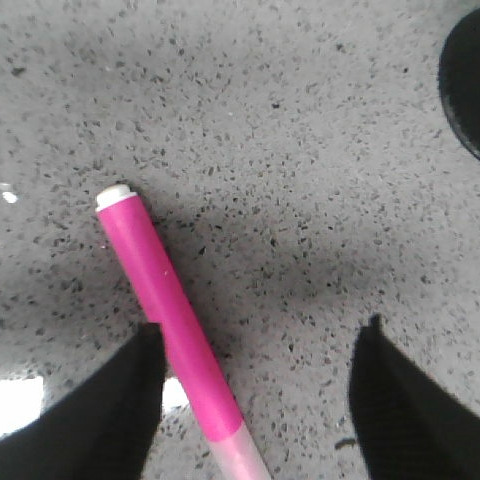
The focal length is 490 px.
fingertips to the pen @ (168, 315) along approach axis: 57 mm.
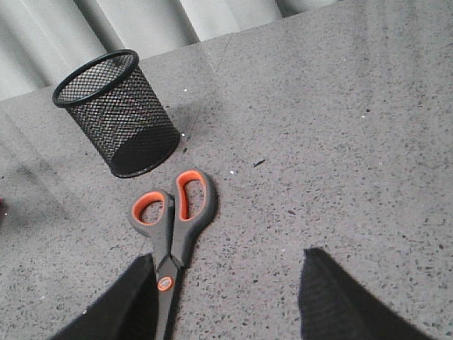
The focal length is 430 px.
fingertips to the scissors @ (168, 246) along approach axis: 186 mm.
